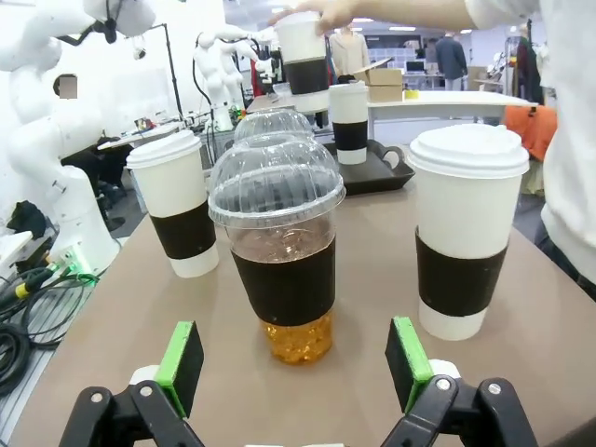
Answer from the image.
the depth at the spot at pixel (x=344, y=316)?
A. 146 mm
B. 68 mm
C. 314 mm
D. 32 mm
C
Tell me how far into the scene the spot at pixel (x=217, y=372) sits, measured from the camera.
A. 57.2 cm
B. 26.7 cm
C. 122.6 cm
B
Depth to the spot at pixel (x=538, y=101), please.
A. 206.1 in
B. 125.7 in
B
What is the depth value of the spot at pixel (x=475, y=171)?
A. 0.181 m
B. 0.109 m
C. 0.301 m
A
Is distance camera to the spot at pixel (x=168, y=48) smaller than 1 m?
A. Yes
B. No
B
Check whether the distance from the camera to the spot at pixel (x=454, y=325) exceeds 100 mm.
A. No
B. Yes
B
